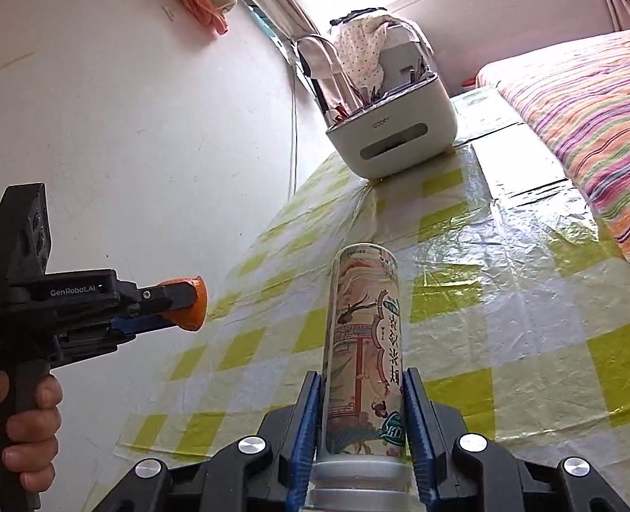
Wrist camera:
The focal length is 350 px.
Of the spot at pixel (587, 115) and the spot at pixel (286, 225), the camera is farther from the spot at pixel (286, 225).
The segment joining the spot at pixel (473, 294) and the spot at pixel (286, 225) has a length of 49.5 centimeters.
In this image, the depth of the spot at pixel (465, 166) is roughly 42.8 centimeters.
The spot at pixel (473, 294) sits 22.5 centimeters from the camera.
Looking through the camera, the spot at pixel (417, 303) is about 25.6 centimeters away.
